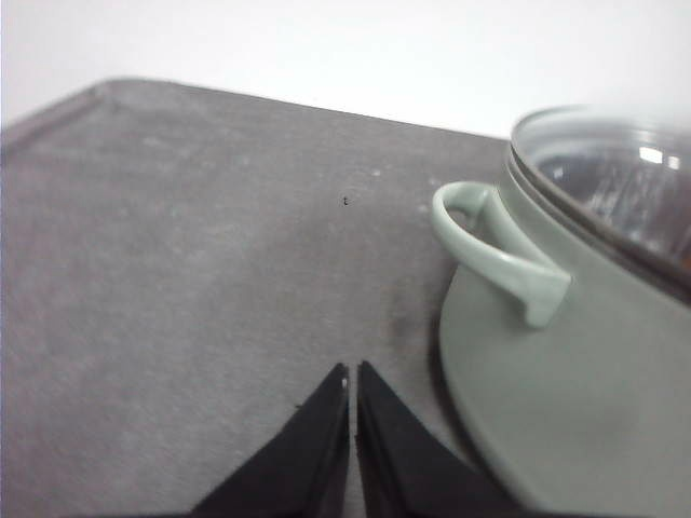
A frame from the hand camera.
(1) How far does the steamer located at (571, 356) lie from the point of view of this shot?
Solution: around 177 millimetres
(2) Let me know the depth of pixel (446, 167).
Solution: around 600 millimetres
(3) Pick the farther one: pixel (141, 35) or pixel (247, 216).
Solution: pixel (141, 35)
(4) what is distance of pixel (638, 135) to the camera
Solution: around 310 millimetres
(5) Depth to pixel (111, 407), please.
Solution: around 244 millimetres
(6) Of pixel (584, 227) and pixel (41, 379), which sits deeper in the scene?
Solution: pixel (41, 379)
(7) I need the actual distance from pixel (638, 135) to the steamer located at (571, 356), not the on-screen one.
Solution: around 201 millimetres
